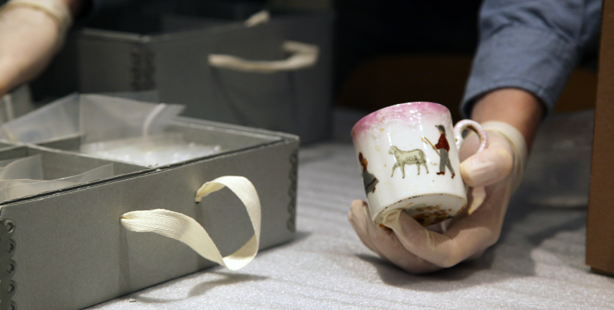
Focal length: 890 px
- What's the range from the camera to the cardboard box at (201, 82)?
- ~90.5cm.
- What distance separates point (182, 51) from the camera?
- ~87.6cm.
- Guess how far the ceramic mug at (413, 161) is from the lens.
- ~56.8cm.
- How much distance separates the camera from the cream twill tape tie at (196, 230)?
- ~59.1cm.
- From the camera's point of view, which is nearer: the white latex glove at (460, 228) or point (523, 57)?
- The white latex glove at (460, 228).
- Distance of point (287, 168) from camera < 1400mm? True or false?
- True.
